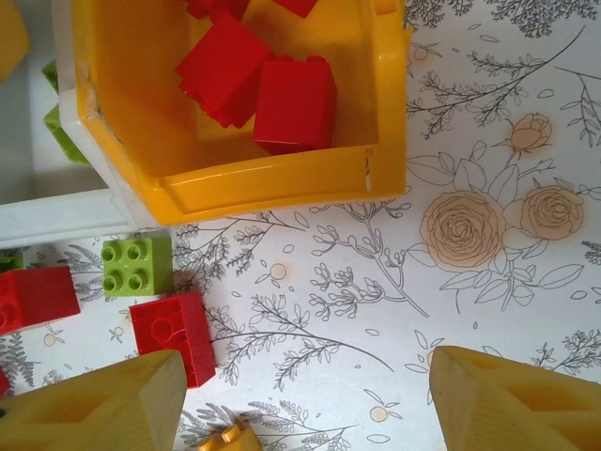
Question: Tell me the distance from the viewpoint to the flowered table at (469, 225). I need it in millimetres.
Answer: 181 millimetres.

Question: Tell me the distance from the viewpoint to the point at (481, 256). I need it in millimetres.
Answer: 179 millimetres.

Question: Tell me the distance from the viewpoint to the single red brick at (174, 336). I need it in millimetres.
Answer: 190 millimetres.

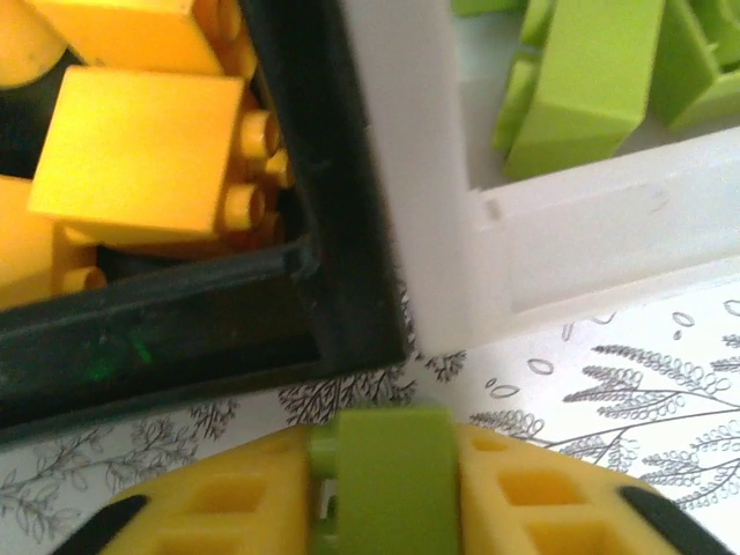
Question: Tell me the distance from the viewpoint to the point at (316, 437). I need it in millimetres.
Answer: 79 millimetres.

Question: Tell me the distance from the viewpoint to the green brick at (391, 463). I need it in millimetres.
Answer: 73 millimetres.

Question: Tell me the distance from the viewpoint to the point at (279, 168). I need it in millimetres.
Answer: 99 millimetres.

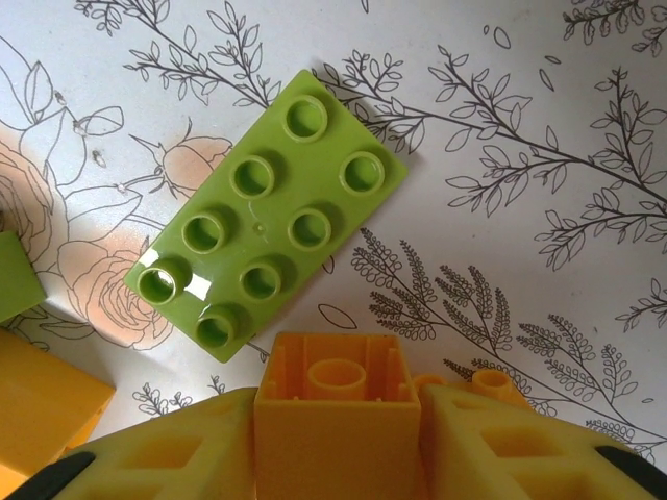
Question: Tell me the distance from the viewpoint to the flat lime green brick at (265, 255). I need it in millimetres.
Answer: 91 millimetres.

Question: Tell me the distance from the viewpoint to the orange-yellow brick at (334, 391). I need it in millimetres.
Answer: 76 millimetres.

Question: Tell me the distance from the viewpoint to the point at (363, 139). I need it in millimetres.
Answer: 86 millimetres.

